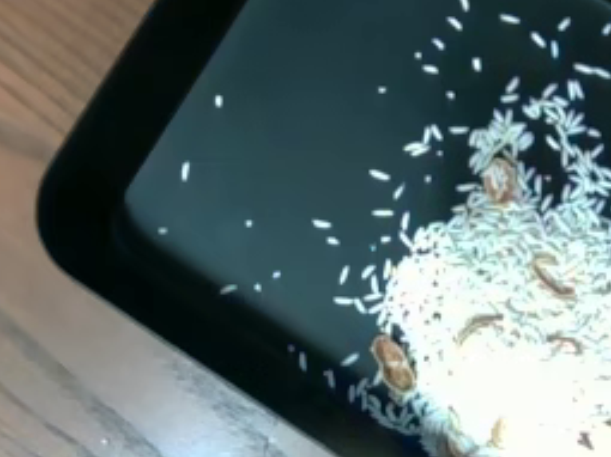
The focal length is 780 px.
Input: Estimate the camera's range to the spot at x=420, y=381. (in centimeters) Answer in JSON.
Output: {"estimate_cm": 26.9}
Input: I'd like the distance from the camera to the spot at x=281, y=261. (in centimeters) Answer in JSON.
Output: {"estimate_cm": 28.0}
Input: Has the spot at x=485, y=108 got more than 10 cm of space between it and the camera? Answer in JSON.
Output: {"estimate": true}
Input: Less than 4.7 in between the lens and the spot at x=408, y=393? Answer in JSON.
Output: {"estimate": false}
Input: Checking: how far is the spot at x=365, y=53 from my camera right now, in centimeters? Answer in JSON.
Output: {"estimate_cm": 28.1}
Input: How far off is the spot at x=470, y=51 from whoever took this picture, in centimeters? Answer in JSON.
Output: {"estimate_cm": 27.5}
